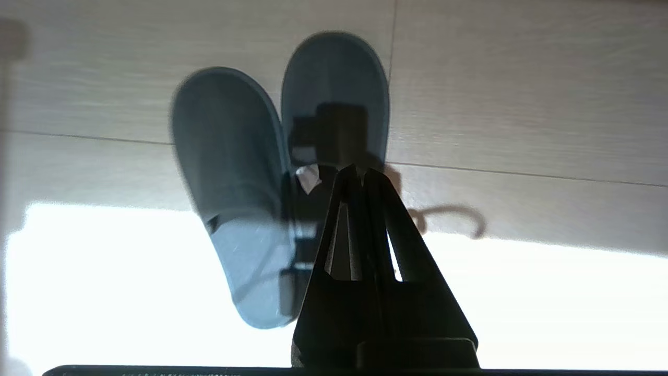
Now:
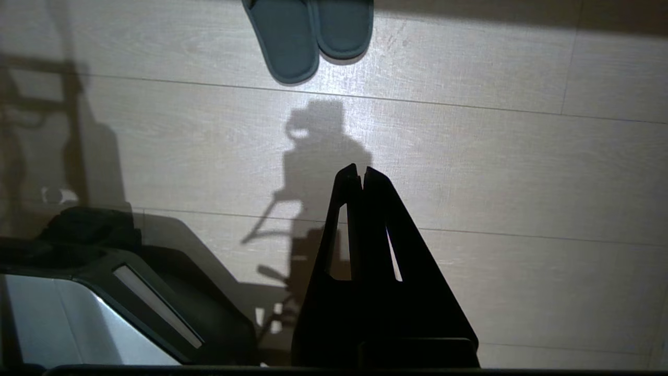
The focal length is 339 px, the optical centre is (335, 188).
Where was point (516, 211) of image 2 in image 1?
out of view
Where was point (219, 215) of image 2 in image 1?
out of view
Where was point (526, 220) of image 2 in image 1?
out of view
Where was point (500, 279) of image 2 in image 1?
out of view
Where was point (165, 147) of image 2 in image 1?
out of view
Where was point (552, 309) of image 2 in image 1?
out of view
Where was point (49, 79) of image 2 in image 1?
out of view
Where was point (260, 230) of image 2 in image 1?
out of view
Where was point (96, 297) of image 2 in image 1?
out of view
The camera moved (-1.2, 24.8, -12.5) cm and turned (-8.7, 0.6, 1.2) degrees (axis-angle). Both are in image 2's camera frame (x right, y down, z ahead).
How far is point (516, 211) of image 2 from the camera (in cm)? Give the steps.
Match in image 1: out of view, so can't triangulate
Depth ~ 54.6 cm
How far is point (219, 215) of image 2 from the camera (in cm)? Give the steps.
Match in image 1: out of view, so can't triangulate
Depth ~ 53.6 cm
